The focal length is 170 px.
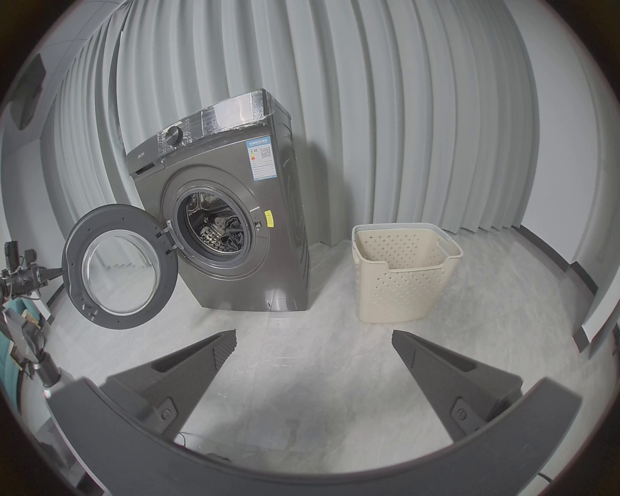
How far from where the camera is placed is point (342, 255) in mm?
1097

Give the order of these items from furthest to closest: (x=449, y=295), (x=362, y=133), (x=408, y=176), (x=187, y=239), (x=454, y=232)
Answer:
(x=454, y=232) → (x=408, y=176) → (x=362, y=133) → (x=449, y=295) → (x=187, y=239)

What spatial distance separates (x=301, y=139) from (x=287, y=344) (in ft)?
3.406

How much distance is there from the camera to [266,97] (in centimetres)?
32.6

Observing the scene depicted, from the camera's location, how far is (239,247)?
0.677 metres

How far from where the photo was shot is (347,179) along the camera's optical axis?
99.4cm

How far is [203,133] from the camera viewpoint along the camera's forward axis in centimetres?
35.5

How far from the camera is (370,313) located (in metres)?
0.620

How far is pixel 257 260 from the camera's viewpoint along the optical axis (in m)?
0.600

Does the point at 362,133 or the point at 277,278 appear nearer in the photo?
the point at 277,278

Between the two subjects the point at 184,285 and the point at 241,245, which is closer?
the point at 241,245

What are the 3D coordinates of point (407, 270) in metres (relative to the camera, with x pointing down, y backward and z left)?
(0.069, -0.471, -0.298)

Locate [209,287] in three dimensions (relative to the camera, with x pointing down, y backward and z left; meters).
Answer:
(0.186, -0.700, 0.471)

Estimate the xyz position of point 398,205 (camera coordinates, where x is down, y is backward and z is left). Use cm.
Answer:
(-28.6, -104.3, -59.5)

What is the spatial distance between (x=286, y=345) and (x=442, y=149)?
4.594 feet

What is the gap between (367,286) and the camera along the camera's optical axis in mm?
541

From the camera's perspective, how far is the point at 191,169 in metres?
0.421

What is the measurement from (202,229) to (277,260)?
52.7 centimetres

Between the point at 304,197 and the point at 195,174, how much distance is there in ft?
2.185

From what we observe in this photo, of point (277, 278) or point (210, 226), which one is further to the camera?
point (210, 226)

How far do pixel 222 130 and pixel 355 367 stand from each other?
855 millimetres

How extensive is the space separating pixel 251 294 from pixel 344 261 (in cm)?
59.9

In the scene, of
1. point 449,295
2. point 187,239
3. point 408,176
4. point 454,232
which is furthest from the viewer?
point 454,232
